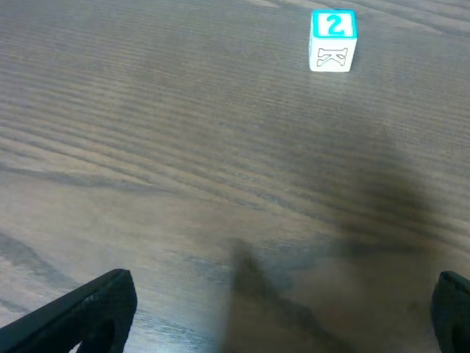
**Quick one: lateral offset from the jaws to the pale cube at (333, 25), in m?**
Right 0.035 m

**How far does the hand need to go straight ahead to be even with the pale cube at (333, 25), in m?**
0.168 m

